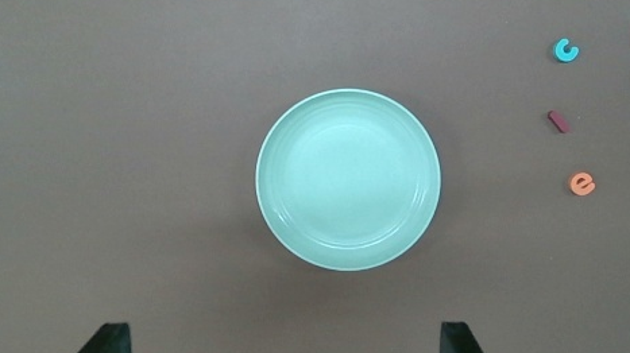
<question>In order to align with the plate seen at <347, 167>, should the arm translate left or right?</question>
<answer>Right</answer>
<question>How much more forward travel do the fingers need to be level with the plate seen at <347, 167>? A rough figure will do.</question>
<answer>About 16 inches</answer>
